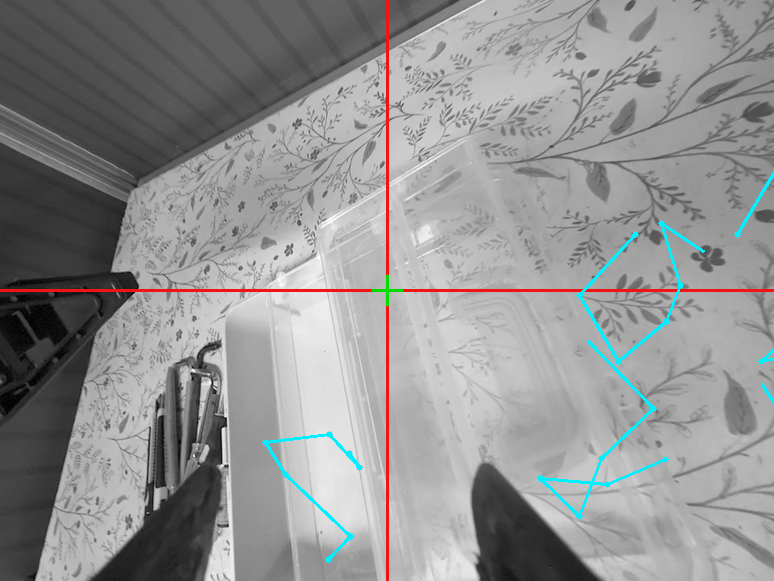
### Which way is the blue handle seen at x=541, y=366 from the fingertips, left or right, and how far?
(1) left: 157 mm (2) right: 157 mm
2

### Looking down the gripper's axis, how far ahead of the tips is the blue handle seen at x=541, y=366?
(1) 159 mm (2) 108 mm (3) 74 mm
1

